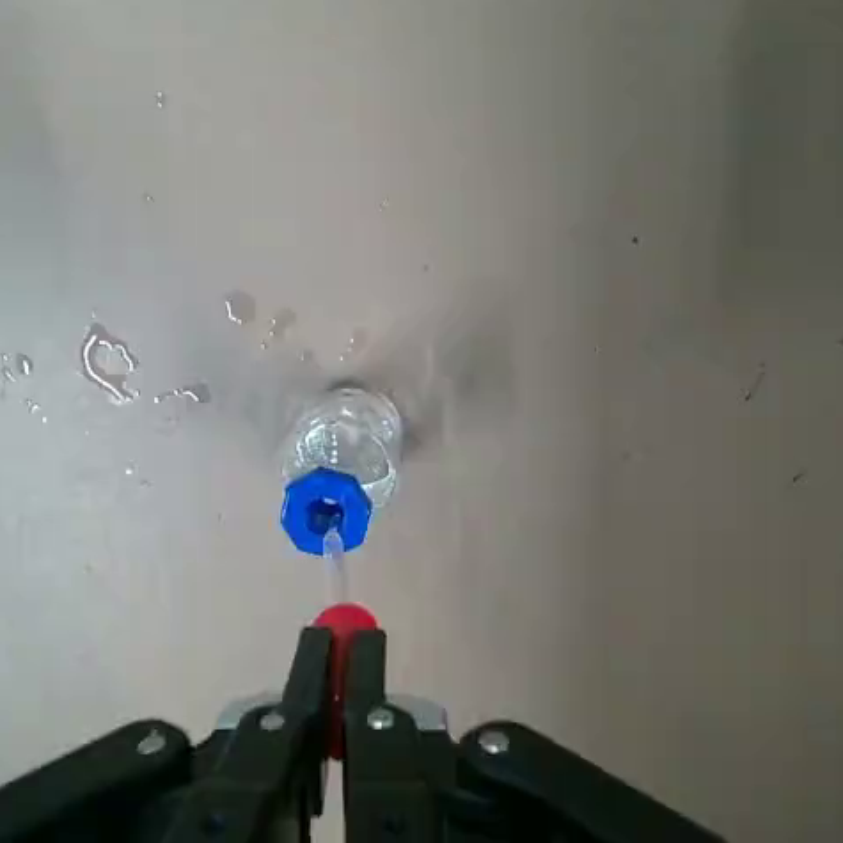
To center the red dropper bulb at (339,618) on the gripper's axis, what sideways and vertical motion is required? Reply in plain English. For the TCP to aim directly at the red dropper bulb at (339,618), the required in-plane correction is 0.2 cm left and 0.9 cm up.
